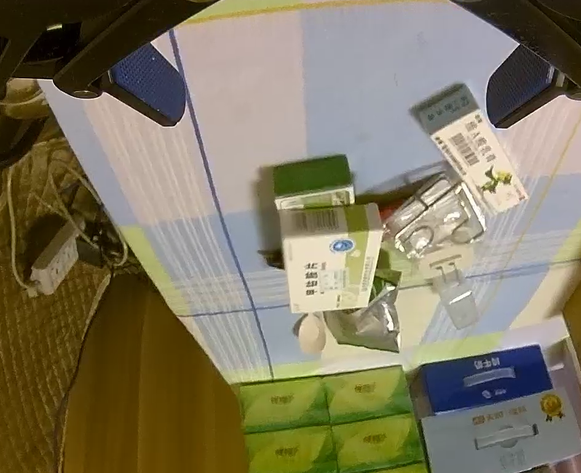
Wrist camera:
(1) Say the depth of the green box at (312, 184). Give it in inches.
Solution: About 12.7 in.
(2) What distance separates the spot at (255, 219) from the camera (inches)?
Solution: I'd estimate 15.3 in.
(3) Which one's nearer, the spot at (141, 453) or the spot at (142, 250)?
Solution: Going with the spot at (142, 250).
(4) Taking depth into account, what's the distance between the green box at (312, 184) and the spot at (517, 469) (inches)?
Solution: Around 23.1 in.
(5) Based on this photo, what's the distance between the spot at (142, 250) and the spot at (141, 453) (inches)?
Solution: About 25.5 in.
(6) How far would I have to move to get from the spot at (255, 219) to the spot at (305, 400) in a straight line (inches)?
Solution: Just about 15.5 in.
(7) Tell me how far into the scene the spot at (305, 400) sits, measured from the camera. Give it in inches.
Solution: I'd say 26.5 in.
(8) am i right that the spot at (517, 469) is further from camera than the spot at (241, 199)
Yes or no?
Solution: yes
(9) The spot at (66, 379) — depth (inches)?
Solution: The spot at (66, 379) sits about 32.9 in away.
